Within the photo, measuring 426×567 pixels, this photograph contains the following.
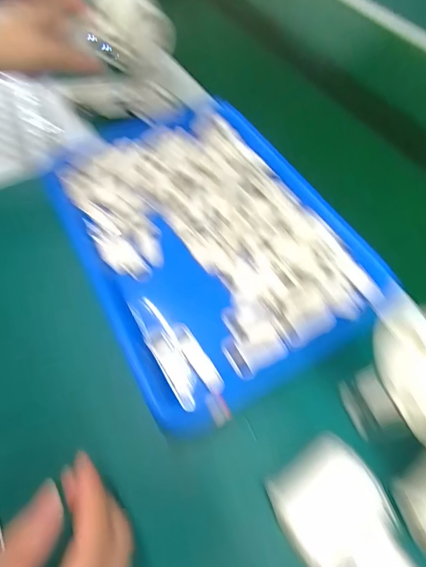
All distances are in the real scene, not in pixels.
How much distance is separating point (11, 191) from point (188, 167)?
0.737 feet

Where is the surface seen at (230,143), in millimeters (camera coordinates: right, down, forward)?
(22, -177, 422)

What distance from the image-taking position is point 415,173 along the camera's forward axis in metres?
0.719

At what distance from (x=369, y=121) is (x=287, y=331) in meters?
0.613

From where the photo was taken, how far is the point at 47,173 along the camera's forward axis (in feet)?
1.376

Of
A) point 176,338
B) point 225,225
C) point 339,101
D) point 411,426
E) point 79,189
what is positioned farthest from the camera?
point 339,101

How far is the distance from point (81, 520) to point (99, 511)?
0.033 feet

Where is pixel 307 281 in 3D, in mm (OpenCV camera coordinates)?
(91, -3, 334)

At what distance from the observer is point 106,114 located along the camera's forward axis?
474mm

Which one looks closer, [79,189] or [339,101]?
[79,189]

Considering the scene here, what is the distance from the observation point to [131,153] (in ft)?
1.342

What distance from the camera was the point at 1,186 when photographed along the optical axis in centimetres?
42.5

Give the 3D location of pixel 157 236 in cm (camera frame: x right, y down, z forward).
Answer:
(-6.0, -5.2, 37.7)

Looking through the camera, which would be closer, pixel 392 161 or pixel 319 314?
pixel 319 314

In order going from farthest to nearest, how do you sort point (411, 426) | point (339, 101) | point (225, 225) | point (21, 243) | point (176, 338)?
1. point (339, 101)
2. point (21, 243)
3. point (225, 225)
4. point (176, 338)
5. point (411, 426)

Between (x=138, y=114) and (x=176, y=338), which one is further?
(x=138, y=114)

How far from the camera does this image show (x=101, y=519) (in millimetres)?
215

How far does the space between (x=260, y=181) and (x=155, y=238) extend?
13.4 centimetres

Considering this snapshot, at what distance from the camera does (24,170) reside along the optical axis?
0.436m

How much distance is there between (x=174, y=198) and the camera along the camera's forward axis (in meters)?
0.381

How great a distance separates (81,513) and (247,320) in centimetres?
18.5

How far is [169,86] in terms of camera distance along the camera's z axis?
0.455m

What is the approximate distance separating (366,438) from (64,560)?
0.224 metres
